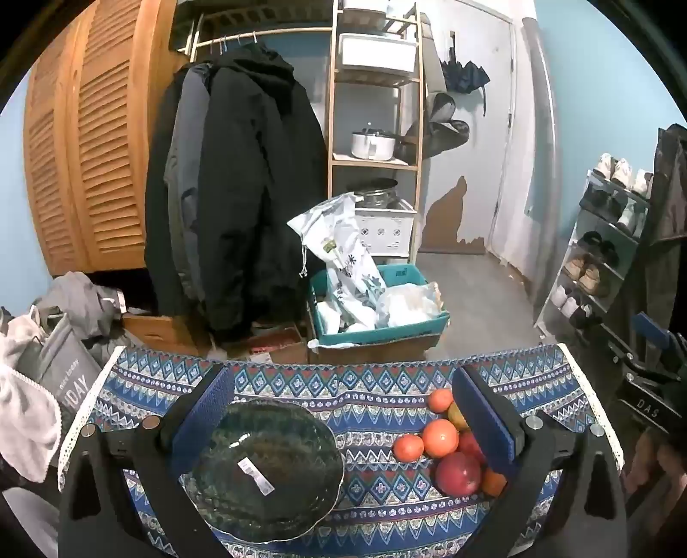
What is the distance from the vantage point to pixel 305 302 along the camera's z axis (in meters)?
0.75

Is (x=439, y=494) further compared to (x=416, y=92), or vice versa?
(x=416, y=92)

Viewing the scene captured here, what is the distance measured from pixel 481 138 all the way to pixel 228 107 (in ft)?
5.30

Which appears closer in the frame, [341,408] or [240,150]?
[341,408]

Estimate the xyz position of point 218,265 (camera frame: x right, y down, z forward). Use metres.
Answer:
(-0.287, -0.055, 0.564)

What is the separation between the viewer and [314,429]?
1.167ft

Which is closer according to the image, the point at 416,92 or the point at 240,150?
the point at 240,150

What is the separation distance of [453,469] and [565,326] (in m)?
1.18

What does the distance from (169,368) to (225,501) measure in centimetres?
30.2

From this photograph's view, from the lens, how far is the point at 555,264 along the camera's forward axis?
3.797 ft

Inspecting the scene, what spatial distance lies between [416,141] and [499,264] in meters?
1.39

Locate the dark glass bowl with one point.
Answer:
[266, 472]

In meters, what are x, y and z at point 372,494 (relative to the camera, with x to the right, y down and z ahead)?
(0.043, 0.287, 0.285)

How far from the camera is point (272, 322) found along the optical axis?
935mm

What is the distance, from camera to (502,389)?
17.83 inches

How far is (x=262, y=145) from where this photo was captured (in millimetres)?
548

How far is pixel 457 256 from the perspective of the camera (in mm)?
1811

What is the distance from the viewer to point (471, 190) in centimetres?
158.2
